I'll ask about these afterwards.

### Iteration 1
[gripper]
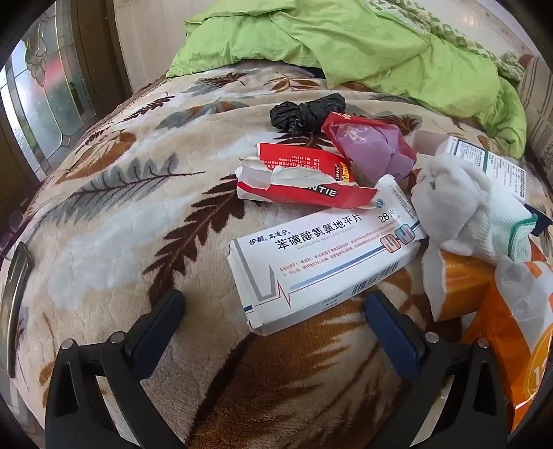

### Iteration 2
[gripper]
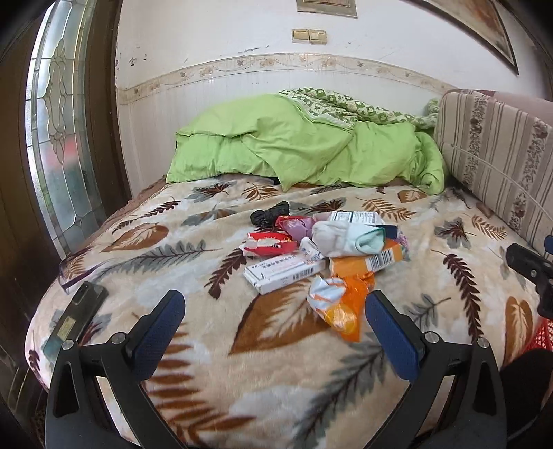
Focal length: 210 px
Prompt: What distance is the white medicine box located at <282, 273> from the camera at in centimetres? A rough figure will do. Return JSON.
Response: {"result_cm": 28}

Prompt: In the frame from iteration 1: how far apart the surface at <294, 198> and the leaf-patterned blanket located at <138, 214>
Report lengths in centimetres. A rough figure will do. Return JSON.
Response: {"result_cm": 12}

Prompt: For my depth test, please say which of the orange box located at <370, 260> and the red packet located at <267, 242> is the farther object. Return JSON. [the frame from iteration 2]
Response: {"result": "red packet"}

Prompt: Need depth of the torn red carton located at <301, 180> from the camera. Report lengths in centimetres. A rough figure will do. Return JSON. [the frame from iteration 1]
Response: {"result_cm": 10}

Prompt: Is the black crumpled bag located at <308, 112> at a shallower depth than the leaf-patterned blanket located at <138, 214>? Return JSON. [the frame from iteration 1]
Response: {"result": false}

